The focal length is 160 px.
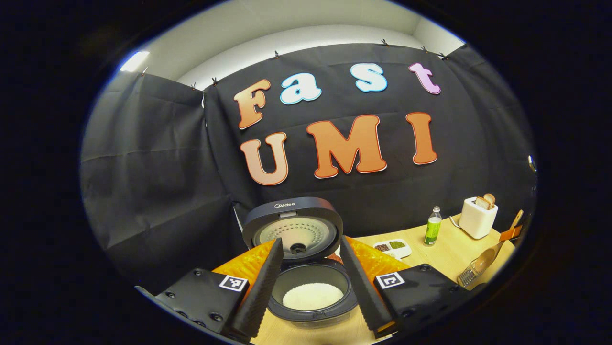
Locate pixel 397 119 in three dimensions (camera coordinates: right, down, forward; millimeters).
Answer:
(437, -301, 599)

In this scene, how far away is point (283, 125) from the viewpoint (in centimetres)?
82.9

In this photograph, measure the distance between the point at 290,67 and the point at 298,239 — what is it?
3.439ft

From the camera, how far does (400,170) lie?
2.058ft

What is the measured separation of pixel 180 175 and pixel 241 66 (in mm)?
1097

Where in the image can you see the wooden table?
(449,258)

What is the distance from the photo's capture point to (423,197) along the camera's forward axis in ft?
1.919

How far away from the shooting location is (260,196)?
1.005 m

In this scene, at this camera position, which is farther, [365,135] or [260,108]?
[260,108]

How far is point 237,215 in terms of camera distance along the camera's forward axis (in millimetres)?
1075

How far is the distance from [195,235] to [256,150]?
2.324 feet

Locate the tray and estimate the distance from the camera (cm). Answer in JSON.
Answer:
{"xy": [393, 247], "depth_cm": 51.7}

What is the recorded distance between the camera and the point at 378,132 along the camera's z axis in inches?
25.53

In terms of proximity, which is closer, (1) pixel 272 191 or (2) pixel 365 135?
(2) pixel 365 135

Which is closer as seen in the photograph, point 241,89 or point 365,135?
point 365,135

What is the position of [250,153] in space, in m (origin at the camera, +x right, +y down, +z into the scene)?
(-0.370, -0.157, 0.953)

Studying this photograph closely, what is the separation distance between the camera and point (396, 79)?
551 millimetres

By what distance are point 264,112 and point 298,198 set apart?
2.585ft

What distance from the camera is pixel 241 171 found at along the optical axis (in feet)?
3.431
